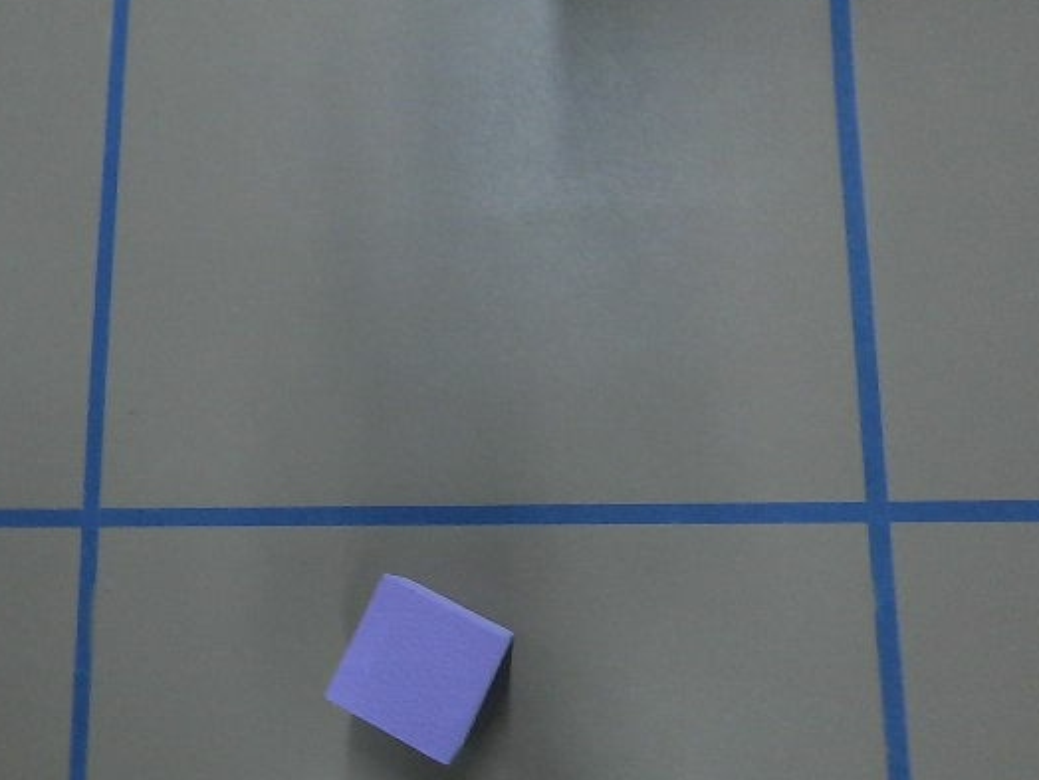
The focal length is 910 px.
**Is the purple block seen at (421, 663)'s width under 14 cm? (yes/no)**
yes

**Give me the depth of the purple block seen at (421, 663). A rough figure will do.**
approx. 16 in

